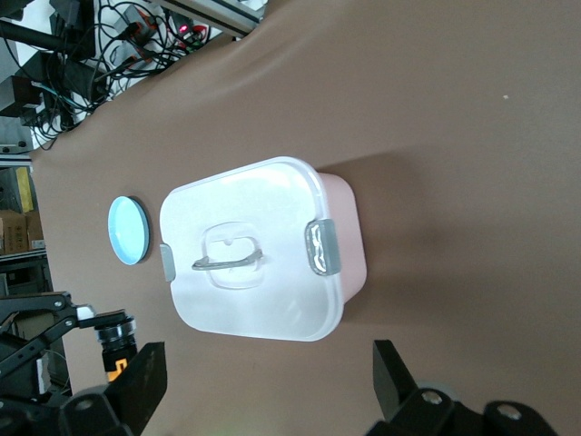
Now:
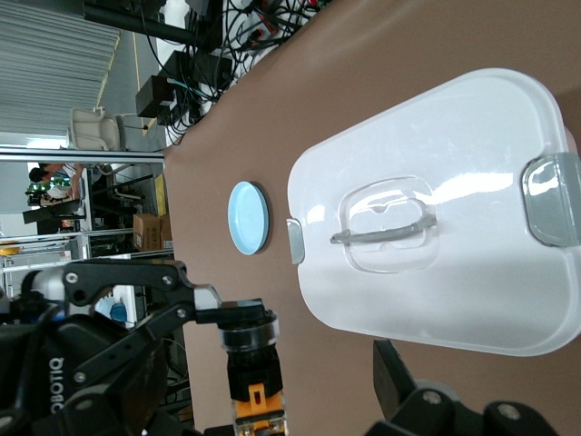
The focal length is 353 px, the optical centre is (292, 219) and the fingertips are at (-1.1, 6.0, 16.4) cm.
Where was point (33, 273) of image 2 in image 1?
out of view
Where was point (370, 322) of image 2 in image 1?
[224, 325]
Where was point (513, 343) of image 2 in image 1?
[303, 334]
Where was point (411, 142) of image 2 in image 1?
[245, 198]
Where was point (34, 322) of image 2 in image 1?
out of view
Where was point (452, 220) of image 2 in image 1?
[271, 254]
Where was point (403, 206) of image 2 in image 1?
[243, 242]
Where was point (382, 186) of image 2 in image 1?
[229, 226]
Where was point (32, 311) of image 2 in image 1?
out of view
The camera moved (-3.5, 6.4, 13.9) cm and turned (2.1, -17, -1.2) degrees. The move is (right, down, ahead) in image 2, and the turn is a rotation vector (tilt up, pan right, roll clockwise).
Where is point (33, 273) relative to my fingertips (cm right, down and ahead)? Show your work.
In image 1: out of view, so can't triangulate
Estimated depth: about 26.8 cm
Right of the camera: about -20.0 cm
Down from the camera: about 4.2 cm
Offset = (right, down, depth) - fingertips = (-20.0, 4.2, 26.8) - (-1.1, 6.0, 16.4) = (-18.9, -1.8, 10.4) cm
Would the fingertips close on that exact spot? no
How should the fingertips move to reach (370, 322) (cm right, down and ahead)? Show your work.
In image 1: (224, 325)
Lens distortion: small
With the camera's turn undone = (224, 325) rotated by (-2.1, 17, 1.2) degrees = (327, 337)
Shift in x = 327 - 370 = -43 px
Pixels from centre = 327 - 292 = 35 px
Depth = (focal length * move right - pixels from centre * move ahead) / shift = (353 * (-3.5) - 35 * 13.9) / (-43) = (-1235.5 - 486.5) / (-43) = -1722 / (-43) = 40.0 cm
Right of the camera: about 8.9 cm
Down from the camera: about 11.8 cm
Offset = (right, down, depth) - fingertips = (8.9, 11.8, 40.0) - (-1.1, 6.0, 16.4) = (10.0, 5.8, 23.6) cm
Would the fingertips close on that exact spot? no
